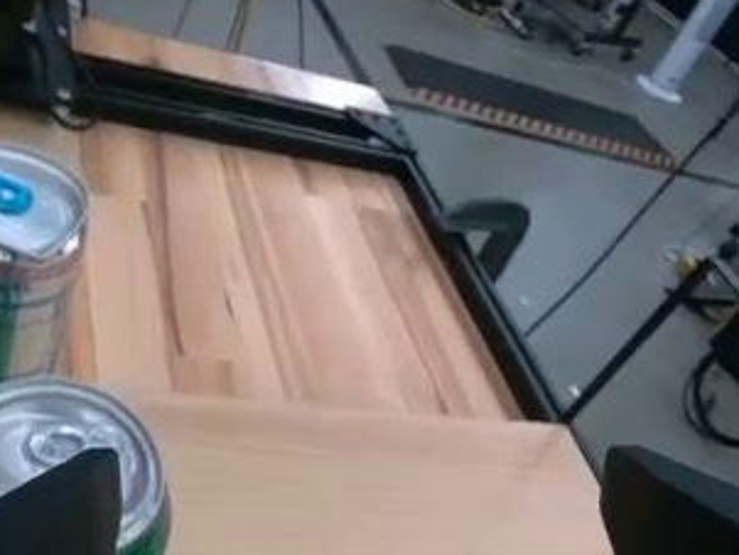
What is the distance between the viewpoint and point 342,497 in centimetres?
38.2

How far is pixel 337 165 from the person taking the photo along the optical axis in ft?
2.413

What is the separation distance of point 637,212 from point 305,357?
2.890m

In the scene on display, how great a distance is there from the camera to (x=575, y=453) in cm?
48.4

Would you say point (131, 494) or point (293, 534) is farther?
point (293, 534)

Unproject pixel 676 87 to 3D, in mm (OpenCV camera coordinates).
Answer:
(1676, -1038, 4654)

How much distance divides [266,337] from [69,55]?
29.8 cm

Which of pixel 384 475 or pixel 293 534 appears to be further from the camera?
pixel 384 475

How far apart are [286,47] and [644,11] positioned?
2749 millimetres

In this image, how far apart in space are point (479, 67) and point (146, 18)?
1.581 metres

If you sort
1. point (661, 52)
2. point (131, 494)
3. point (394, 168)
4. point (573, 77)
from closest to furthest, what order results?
point (131, 494) → point (394, 168) → point (573, 77) → point (661, 52)

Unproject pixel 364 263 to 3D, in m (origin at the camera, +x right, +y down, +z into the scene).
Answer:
(-0.005, -0.010, 0.628)

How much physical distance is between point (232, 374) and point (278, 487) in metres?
0.121

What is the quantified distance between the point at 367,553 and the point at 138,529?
0.645 feet

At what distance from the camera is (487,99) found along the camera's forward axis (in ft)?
11.396

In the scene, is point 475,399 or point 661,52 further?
point 661,52

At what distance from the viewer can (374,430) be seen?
0.427 meters

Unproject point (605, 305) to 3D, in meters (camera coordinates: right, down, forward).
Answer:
(0.732, 0.094, 2.583)

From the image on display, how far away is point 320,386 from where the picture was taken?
19.67 inches

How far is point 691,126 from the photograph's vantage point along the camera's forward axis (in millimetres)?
4316

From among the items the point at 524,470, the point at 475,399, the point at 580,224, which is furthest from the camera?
the point at 580,224

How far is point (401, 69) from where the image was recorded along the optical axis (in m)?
3.338

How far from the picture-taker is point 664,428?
7.135 ft
